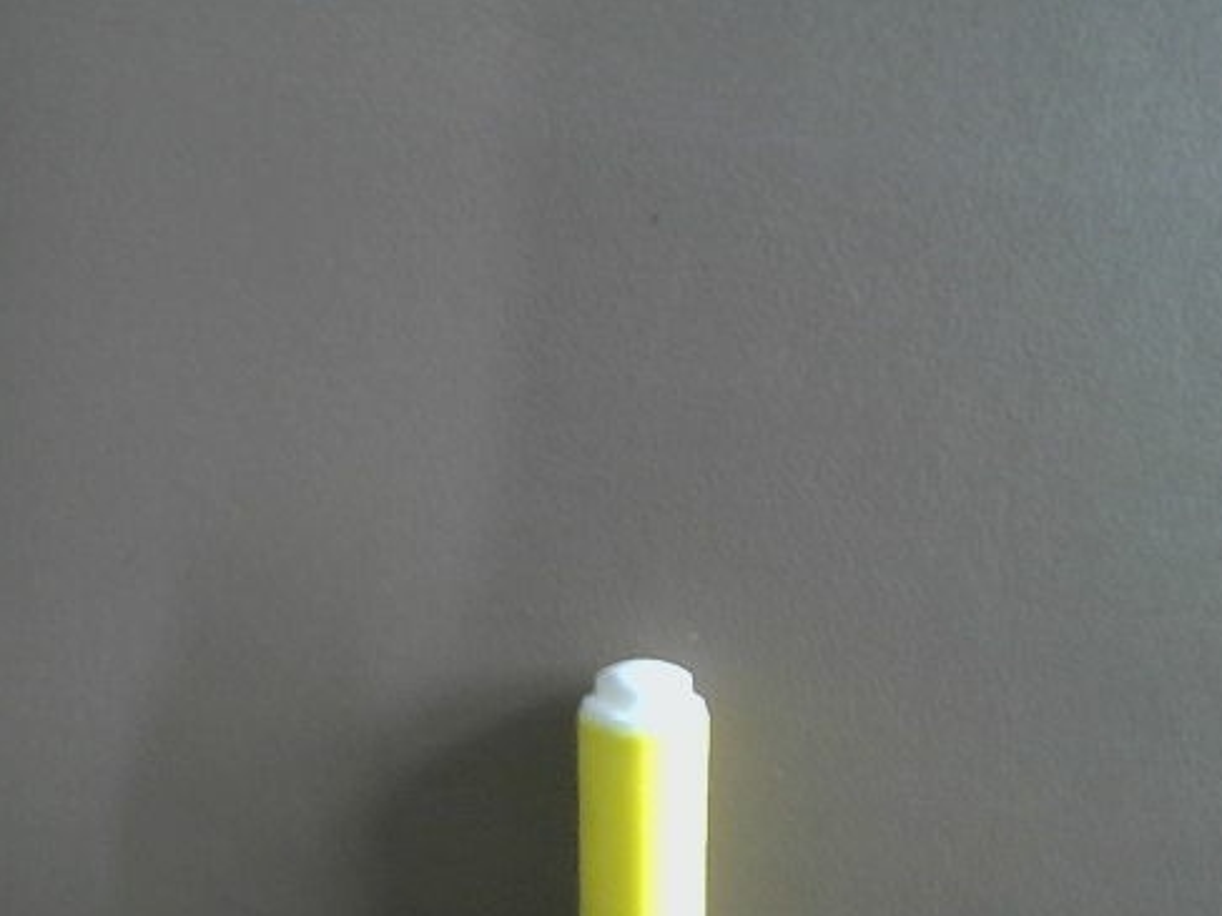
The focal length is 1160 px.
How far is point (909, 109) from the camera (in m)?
0.146
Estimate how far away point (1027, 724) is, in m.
0.151
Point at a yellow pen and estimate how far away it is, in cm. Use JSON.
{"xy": [646, 718], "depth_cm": 14.1}
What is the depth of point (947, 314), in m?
0.148
